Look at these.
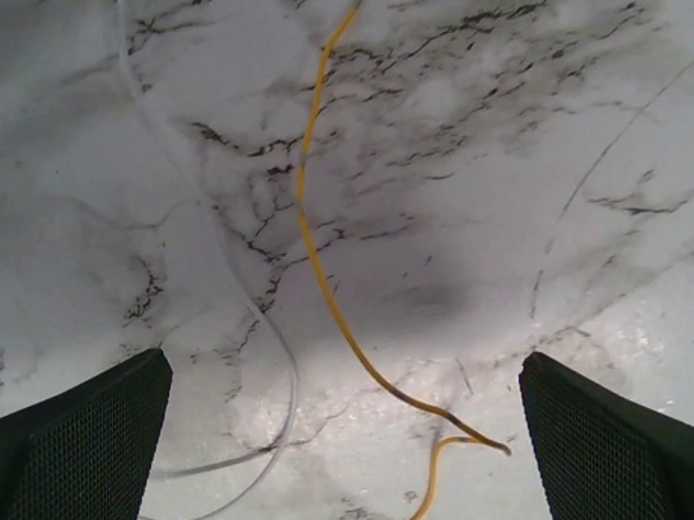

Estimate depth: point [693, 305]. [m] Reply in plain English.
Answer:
The depth of point [693, 305] is 0.175 metres.
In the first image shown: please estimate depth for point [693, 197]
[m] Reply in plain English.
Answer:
The camera sees point [693, 197] at a depth of 0.168 metres.
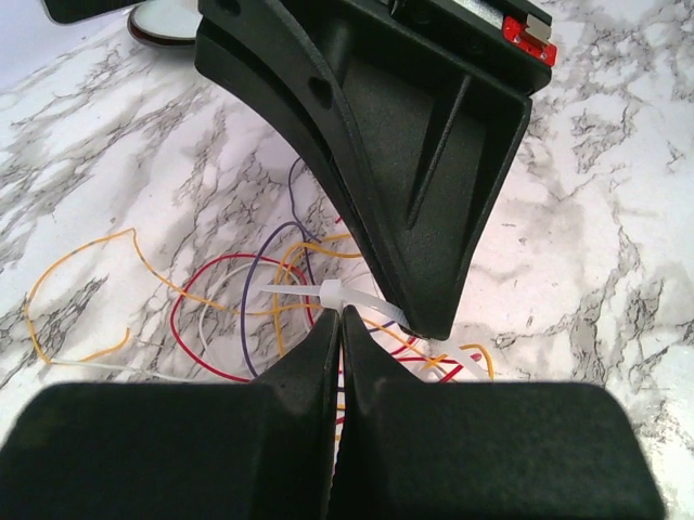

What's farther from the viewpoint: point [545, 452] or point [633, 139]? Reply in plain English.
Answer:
Of point [545, 452] and point [633, 139], the more distant from the viewpoint is point [633, 139].
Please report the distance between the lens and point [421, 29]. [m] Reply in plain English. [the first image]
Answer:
Point [421, 29] lies at roughly 0.157 metres from the camera.
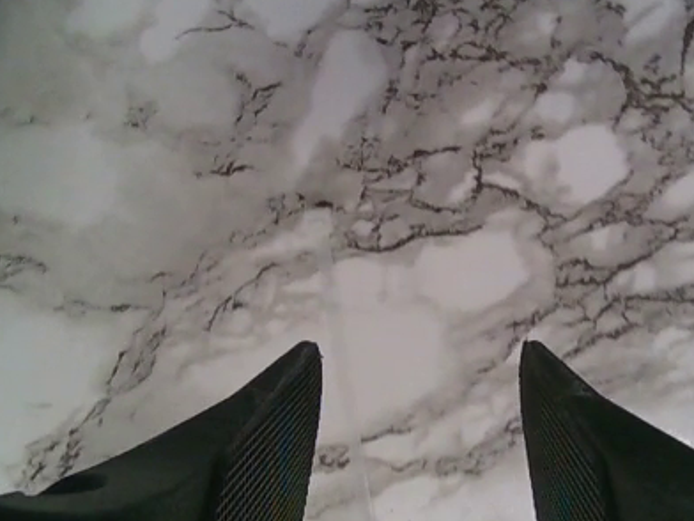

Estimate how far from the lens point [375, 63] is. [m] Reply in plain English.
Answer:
The distance between the lens and point [375, 63] is 0.194 metres.
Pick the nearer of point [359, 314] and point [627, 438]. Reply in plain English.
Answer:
Comparing how far point [359, 314] and point [627, 438] are from the camera, the nearer is point [627, 438].
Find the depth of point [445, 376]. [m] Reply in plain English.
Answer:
In camera coordinates, point [445, 376] has a depth of 0.209 metres.
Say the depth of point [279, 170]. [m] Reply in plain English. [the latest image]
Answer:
The camera sees point [279, 170] at a depth of 0.204 metres.
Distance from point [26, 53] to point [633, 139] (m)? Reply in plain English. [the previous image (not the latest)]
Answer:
The distance of point [633, 139] from point [26, 53] is about 0.657 metres.
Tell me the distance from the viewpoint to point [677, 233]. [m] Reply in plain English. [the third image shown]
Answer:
The picture puts point [677, 233] at a depth of 0.191 metres.
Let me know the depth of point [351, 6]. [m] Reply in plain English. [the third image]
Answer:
The camera sees point [351, 6] at a depth of 0.192 metres.
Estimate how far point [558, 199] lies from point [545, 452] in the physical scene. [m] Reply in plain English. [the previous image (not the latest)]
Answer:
Between point [545, 452] and point [558, 199], the distance is 0.292 metres.
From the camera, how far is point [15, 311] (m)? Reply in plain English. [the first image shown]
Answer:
The camera sees point [15, 311] at a depth of 0.171 metres.
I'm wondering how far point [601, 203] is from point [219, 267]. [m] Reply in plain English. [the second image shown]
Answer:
A straight line from point [219, 267] to point [601, 203] would be 0.259 metres long.
